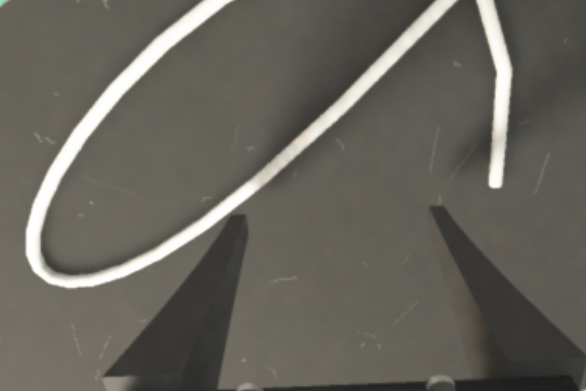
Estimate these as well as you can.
How far forward is the surface at (x=17, y=39), measured from the fingertips along where the gripper points, in cm? Digits only. 1.0
how much to move the arm left or right and up or down so it lines up with the surface at (x=17, y=39)
Report lengths in cm. left: 9.6, then up: 5.8
